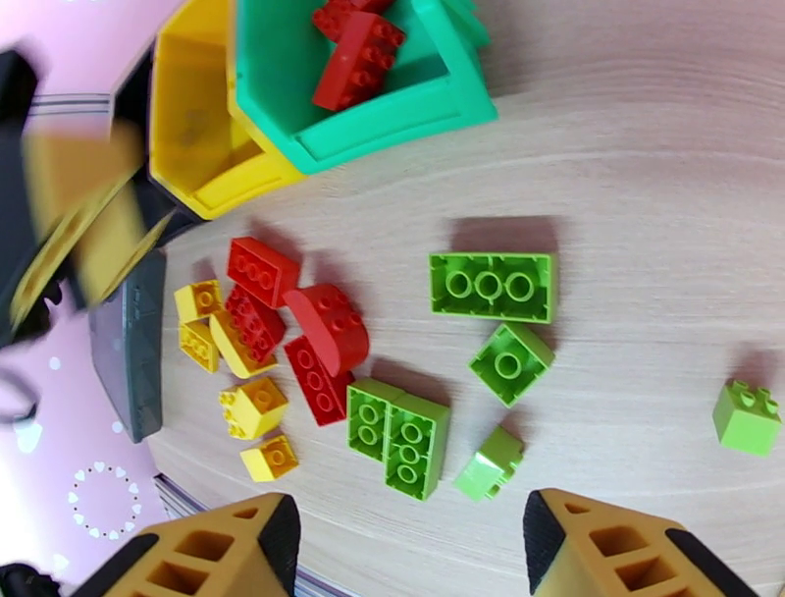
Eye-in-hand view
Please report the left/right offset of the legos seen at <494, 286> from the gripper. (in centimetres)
Estimate: 4.2 centimetres to the right.

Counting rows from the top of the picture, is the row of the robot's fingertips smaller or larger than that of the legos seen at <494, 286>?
The row number is larger for the robot's fingertips.

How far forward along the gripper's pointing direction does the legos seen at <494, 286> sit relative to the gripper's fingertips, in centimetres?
The legos seen at <494, 286>: 12.8 centimetres.

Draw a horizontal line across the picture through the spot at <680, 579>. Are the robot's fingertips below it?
No.

